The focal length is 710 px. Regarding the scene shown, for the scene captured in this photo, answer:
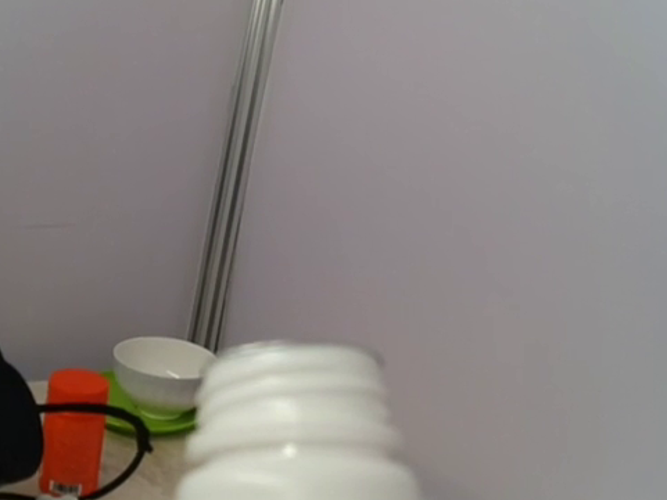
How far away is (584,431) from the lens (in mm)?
620

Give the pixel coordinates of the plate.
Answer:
(150, 420)

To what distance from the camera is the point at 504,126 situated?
0.69 m

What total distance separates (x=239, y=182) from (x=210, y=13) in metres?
0.23

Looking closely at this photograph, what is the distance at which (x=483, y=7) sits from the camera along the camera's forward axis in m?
0.71

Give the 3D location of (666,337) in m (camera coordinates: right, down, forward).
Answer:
(0.283, 0.075, 0.572)

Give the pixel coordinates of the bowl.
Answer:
(162, 369)

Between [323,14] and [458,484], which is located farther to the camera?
[323,14]

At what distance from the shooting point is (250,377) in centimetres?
8.8

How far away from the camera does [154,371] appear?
0.80 metres

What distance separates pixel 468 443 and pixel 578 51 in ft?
1.31

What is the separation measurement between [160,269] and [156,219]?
0.07 m

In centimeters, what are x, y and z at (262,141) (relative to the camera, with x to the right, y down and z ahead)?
(-9.6, -14.7, 95.4)

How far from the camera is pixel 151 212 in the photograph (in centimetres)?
91.3

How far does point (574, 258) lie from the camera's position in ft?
2.08

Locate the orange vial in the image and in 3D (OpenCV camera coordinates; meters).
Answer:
[71, 431], at (-0.217, 0.152, 0.556)

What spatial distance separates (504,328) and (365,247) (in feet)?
0.66

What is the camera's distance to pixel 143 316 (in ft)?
3.11

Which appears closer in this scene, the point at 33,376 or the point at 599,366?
the point at 599,366

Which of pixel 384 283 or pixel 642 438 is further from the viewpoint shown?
pixel 384 283

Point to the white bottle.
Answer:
(296,454)
